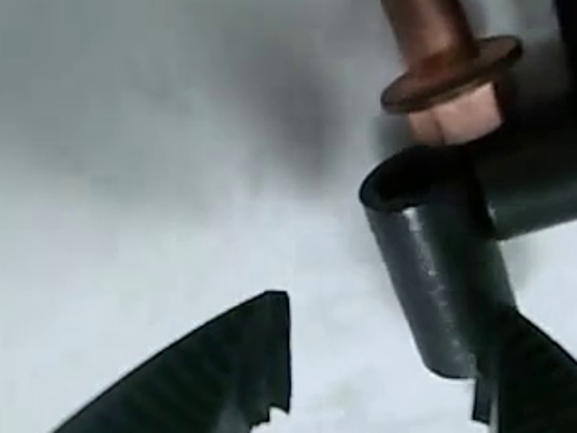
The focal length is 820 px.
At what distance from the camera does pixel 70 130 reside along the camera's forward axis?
0.438 feet

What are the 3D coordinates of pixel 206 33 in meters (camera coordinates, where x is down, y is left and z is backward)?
(-0.027, 0.012, -0.121)

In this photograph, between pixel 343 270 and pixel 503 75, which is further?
pixel 343 270

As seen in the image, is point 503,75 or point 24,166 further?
point 24,166

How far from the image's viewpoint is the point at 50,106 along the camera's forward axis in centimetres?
13.2

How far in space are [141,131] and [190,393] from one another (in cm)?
4.4

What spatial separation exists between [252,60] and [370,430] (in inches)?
2.82

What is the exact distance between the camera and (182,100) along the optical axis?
0.128 m

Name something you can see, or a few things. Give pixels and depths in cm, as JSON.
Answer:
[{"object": "sleeve", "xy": [434, 268], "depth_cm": 12.2}]

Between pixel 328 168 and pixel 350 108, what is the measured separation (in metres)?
0.011

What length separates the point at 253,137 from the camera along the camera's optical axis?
129mm

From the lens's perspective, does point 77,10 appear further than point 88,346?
No

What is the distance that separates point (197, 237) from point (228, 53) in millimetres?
33

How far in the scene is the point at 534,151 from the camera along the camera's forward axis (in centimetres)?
11.5

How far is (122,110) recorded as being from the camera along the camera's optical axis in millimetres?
130

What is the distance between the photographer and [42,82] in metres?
0.129

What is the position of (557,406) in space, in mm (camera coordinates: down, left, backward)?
(24, -34, -104)

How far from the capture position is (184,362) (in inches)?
4.56
